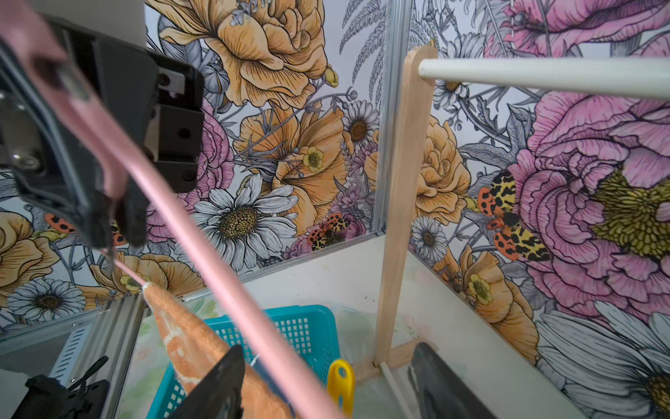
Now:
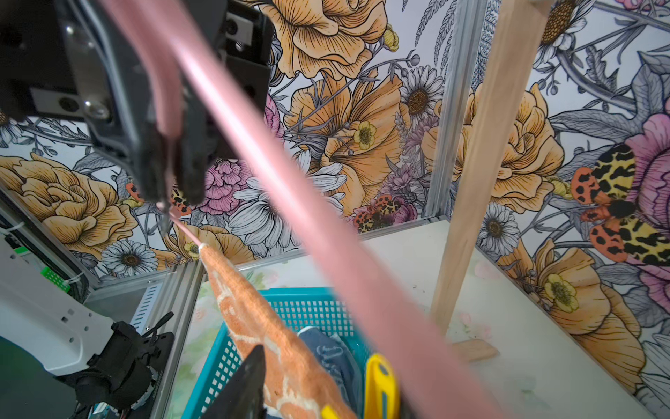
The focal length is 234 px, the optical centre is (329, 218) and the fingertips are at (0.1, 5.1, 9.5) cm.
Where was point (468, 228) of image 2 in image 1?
[399, 242]
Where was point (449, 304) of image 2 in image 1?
[391, 310]
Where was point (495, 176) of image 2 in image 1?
[414, 199]
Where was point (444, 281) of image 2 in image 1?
[385, 290]
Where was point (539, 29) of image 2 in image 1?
[429, 94]
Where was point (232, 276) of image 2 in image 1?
[182, 313]
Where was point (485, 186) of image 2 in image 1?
[408, 208]
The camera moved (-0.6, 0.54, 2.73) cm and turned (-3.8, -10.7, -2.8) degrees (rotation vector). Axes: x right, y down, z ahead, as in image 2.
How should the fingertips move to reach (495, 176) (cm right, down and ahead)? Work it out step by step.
Same point in image 1: (414, 199)
Lens distortion: small
Corrected for the turn = (414, 199) rotated by (3.8, 10.7, 2.8) degrees = (470, 186)
Shift in x = 470 - 495 = -25 px
Pixels from centre = 470 - 329 = 141 px
Depth = (focal length · move right - pixels from centre · move ahead) / shift = (234 · (-0.6) - 141 · 2.73) / (-25) = (-140.4 - 384.93) / (-25) = -525.33 / (-25) = 21.0 cm
Right of the camera ≈ 14.9 cm
Down from the camera ≈ -3.6 cm
From the fingertips = (right, down, depth) - fingertips = (14.9, -3.6, 21.0) - (0.1, 5.1, 9.5) = (14.8, -8.7, 11.5) cm
If I closed now, would that point be between the fingertips? no
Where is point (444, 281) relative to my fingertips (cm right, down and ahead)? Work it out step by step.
Same point in image 1: (385, 290)
Lens distortion: small
Corrected for the turn = (385, 290) rotated by (3.8, 10.7, 2.8) degrees = (429, 281)
Shift in x = 429 - 444 = -15 px
Pixels from centre = 429 - 329 = 100 px
Depth = (focal length · move right - pixels from centre · move ahead) / shift = (234 · (-0.6) - 100 · 2.73) / (-15) = (-140.4 - 273) / (-15) = -413.4 / (-15) = 27.6 cm
Right of the camera ≈ 13.6 cm
Down from the camera ≈ 6.8 cm
From the fingertips = (right, down, depth) - fingertips = (13.6, 6.8, 27.6) - (0.1, 5.1, 9.5) = (13.5, 1.7, 18.1) cm
If I closed now, would that point be between the fingertips? no
